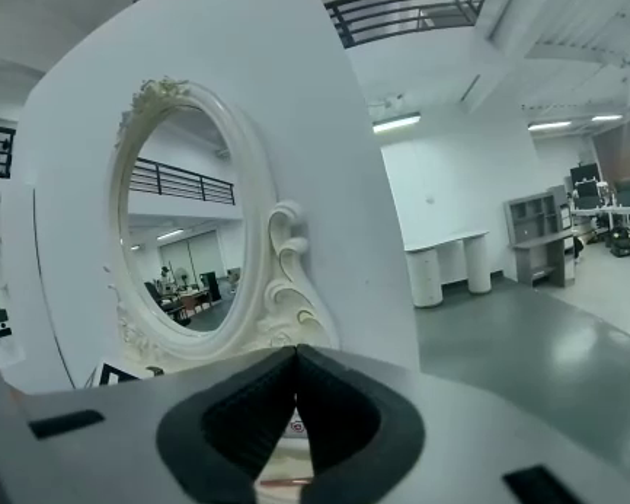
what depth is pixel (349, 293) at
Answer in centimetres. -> 38.9 cm
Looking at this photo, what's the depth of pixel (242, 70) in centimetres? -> 36.8 cm
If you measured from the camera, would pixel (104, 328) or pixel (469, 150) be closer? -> Pixel (104, 328)
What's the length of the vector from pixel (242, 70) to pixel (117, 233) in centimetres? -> 55.6 cm
